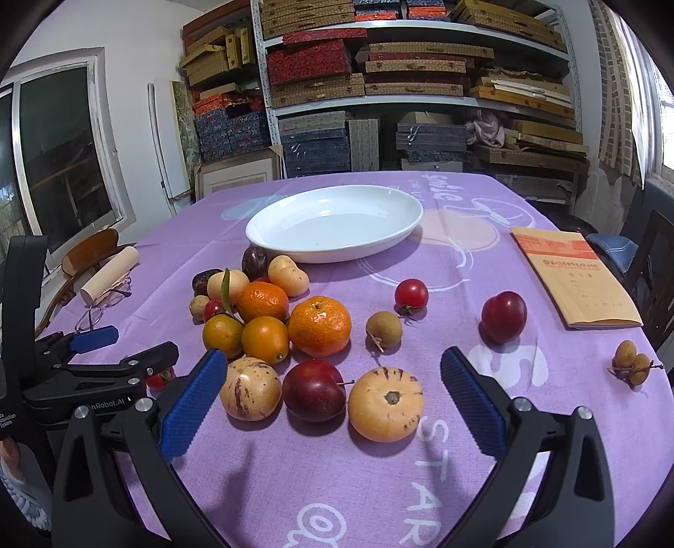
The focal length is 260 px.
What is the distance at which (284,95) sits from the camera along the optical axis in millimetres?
1176

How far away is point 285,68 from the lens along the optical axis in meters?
1.018

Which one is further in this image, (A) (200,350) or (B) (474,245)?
(B) (474,245)

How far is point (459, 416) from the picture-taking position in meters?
0.137

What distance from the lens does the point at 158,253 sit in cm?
43.9

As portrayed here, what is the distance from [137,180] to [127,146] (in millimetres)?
225

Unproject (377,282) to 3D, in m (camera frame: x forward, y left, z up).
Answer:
(0.271, -0.048, -0.005)

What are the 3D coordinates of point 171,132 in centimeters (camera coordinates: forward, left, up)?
(124.8, 104.6, 94.0)

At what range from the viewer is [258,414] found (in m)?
0.143

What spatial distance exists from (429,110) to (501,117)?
46.5cm

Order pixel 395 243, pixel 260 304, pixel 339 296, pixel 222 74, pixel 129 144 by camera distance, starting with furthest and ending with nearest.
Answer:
pixel 222 74, pixel 129 144, pixel 395 243, pixel 339 296, pixel 260 304

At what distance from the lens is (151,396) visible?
0.169 meters

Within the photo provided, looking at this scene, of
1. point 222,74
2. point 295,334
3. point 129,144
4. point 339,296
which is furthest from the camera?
point 222,74

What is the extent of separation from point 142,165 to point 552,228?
5.922 ft

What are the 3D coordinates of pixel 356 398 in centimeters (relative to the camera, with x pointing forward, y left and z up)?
(13.3, -1.3, -6.8)

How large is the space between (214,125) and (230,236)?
149.6cm

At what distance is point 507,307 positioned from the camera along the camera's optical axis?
164mm

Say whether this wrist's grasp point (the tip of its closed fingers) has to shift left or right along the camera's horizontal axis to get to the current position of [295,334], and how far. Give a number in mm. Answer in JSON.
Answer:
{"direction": "left", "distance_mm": 28}

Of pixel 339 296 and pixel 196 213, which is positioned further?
pixel 196 213

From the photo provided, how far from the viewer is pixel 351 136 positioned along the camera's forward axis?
130.4cm

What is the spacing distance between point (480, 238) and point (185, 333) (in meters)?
0.395

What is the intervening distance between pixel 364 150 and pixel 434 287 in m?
1.310

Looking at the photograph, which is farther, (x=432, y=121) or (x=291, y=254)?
(x=432, y=121)

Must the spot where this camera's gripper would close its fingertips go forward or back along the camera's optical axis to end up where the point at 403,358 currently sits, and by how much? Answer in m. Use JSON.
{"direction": "forward", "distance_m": 0.058}

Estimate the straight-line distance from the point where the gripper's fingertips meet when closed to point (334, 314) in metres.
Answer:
0.057

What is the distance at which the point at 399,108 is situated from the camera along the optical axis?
122.9 cm

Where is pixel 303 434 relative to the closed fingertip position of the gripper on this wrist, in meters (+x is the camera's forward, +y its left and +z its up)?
(0.016, 0.020, -0.065)
